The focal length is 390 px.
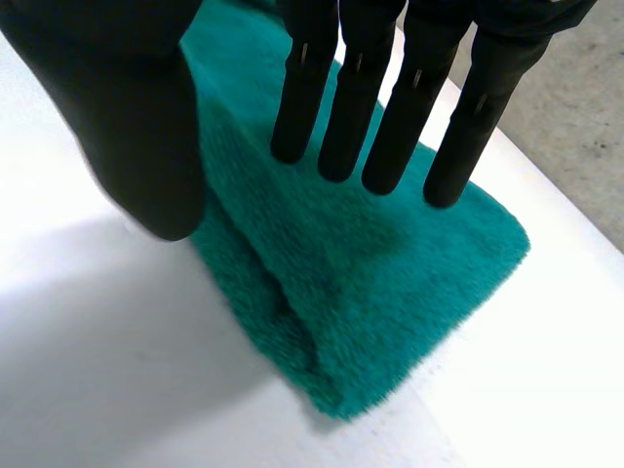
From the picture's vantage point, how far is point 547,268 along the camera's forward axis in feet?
1.056

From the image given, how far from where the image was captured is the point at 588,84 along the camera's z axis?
20.85 inches

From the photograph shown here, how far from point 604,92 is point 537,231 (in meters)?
0.300

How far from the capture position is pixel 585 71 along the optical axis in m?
0.528

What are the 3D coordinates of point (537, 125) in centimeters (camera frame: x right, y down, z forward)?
(34.8, -16.0, 57.8)

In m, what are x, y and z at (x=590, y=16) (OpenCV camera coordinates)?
(0.380, -0.290, 0.514)

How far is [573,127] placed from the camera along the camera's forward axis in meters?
0.550

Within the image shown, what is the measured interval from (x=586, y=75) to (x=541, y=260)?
0.367 metres

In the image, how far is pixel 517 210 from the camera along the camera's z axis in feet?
1.259

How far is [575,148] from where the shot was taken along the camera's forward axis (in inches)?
21.77

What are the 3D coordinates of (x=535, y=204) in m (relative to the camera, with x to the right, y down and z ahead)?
(0.262, -0.031, 0.441)

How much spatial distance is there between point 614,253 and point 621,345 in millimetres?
273

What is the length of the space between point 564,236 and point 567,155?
210mm

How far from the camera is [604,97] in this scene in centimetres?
52.1

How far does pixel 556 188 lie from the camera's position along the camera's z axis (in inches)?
22.34

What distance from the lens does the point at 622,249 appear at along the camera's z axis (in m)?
0.540

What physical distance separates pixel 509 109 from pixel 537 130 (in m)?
0.054

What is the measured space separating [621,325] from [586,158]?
12.13 inches
